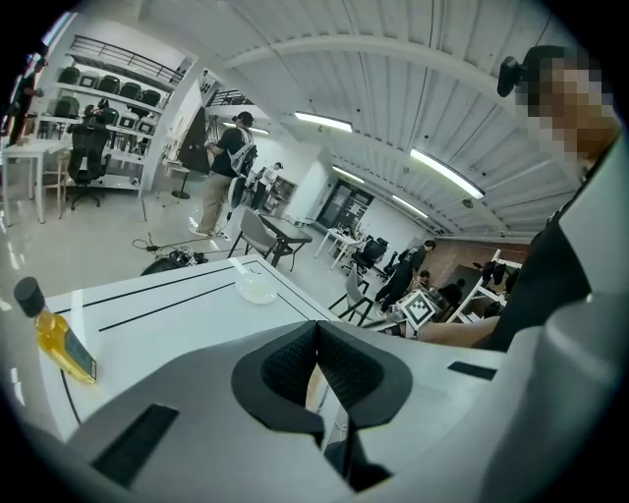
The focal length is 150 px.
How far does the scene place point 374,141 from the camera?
274.2cm

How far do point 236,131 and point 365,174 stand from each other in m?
4.287

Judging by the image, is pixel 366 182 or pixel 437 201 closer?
pixel 437 201

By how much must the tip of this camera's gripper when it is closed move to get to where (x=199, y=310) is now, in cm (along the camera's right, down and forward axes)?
(-32.0, 11.0, 21.0)

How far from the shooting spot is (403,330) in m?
0.274

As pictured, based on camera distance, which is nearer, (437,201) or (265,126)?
(437,201)

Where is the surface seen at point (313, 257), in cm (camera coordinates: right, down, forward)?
(-7.7, 20.3, 363.5)

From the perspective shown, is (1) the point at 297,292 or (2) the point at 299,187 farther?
(2) the point at 299,187

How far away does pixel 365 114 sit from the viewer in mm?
2078

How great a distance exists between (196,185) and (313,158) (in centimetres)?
372.1

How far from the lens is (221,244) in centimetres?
201.7

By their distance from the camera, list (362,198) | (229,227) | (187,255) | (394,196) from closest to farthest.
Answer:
(187,255) → (229,227) → (394,196) → (362,198)

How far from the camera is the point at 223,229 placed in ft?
7.949

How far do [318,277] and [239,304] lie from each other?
2.544 meters

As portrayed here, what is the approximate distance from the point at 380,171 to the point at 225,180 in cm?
425.1

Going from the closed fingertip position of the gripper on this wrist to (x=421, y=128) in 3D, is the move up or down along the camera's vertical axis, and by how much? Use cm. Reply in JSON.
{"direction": "up", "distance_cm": 195.2}

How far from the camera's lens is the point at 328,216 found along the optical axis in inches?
213.25

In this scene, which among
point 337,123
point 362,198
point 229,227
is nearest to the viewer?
point 337,123

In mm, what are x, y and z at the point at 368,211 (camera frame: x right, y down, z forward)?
(1899, -1394, 5204)

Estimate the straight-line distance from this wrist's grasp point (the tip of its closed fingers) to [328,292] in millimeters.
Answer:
2618

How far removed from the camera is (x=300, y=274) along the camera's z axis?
2.658m

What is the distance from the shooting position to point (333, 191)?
209.85 inches

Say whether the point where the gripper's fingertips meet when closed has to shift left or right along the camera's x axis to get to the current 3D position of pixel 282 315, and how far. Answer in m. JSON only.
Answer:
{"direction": "left", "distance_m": 0.125}

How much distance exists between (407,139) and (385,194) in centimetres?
270.1

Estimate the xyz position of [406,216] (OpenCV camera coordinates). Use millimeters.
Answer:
(3298, -1211, 4904)

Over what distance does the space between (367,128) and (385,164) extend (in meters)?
1.353

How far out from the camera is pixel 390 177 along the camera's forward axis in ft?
13.276
